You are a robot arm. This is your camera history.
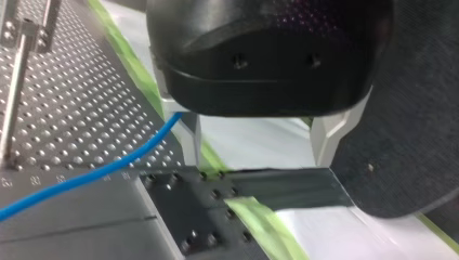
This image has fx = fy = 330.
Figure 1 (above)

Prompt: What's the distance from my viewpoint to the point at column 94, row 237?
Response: 25.6 centimetres

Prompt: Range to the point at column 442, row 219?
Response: 64.4 centimetres

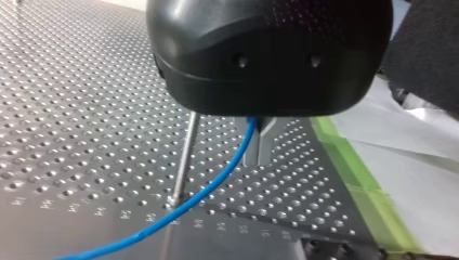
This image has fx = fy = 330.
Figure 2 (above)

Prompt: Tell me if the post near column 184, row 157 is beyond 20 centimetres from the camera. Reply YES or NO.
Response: YES

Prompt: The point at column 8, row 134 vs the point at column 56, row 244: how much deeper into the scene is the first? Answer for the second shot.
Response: 8.2 centimetres

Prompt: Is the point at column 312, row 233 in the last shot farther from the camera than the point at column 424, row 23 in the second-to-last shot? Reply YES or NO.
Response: NO

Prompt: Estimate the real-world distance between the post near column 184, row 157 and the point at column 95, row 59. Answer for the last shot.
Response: 32.4 centimetres

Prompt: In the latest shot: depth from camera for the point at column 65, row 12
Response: 64.9 centimetres

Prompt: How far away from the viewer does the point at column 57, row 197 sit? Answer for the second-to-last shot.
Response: 27.0 centimetres

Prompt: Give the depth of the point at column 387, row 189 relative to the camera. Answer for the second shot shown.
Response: 40.7 centimetres

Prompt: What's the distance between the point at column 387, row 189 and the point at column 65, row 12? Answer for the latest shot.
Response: 65.4 centimetres

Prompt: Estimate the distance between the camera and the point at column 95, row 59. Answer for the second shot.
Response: 50.7 centimetres

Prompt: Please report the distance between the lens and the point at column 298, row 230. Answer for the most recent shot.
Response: 30.5 centimetres

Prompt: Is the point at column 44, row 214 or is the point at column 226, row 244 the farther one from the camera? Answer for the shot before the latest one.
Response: The point at column 226, row 244

